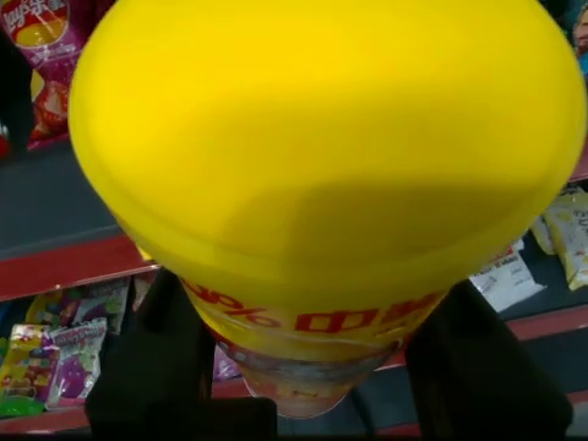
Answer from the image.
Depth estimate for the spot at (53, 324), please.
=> 77.1 cm.
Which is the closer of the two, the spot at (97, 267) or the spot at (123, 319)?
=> The spot at (97, 267).
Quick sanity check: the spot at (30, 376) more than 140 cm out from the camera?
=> No.
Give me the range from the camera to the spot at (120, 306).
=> 77.8 cm.
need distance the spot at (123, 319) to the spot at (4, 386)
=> 22.9 cm.
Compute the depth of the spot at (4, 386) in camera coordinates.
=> 68.8 cm.
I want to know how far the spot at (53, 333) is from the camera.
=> 73.6 cm.
